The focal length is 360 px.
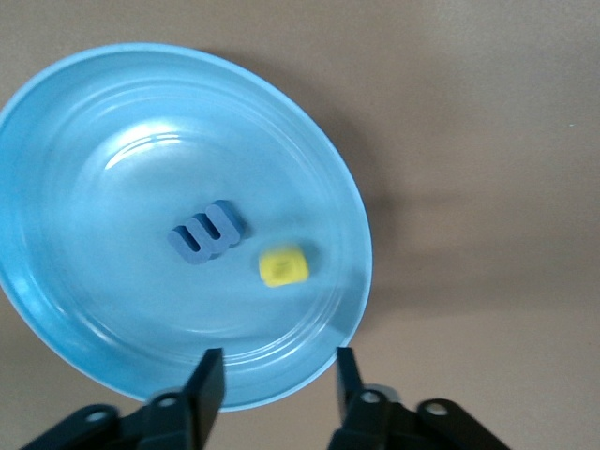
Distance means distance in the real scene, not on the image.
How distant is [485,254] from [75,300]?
23.3cm

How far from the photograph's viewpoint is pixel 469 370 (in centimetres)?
21.9

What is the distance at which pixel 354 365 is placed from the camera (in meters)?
0.141

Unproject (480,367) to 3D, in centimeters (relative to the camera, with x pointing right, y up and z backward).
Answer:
(10.7, -8.3, -21.7)

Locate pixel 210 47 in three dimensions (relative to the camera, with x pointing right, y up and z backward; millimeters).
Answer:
(-43, 84, -167)

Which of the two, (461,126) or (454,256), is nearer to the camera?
(461,126)

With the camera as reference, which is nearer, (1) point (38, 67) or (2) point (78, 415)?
(2) point (78, 415)

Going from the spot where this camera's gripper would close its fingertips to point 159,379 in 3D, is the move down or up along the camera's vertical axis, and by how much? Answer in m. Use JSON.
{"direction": "down", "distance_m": 0.031}

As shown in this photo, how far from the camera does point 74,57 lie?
0.488 ft

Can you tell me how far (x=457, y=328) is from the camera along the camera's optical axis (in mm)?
209

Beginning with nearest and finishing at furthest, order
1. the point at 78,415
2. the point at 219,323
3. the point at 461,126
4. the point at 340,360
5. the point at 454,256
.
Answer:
1. the point at 78,415
2. the point at 340,360
3. the point at 461,126
4. the point at 454,256
5. the point at 219,323

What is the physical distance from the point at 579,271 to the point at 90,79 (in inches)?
10.20

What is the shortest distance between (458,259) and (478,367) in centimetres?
7.5

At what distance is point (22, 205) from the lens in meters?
0.185

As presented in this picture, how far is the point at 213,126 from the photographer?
6.82 inches

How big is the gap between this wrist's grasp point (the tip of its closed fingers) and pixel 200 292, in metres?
0.072

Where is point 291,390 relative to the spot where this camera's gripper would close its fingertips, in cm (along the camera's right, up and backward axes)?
(0.4, -2.8, -3.9)

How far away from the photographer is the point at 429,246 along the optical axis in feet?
0.632

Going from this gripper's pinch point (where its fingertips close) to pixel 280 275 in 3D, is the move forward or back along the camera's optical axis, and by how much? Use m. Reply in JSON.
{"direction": "forward", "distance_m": 0.022}

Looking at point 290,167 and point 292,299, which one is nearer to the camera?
point 290,167

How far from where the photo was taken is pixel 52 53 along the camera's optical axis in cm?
17.4

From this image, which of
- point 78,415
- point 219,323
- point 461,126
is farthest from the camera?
point 219,323

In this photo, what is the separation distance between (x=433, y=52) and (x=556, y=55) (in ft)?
0.170

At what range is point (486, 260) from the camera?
19.3 centimetres

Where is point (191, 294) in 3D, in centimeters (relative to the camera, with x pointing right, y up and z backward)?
(-6.5, -3.8, -21.1)

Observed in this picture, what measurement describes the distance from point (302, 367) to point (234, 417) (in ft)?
0.277

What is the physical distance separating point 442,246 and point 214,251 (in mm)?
121
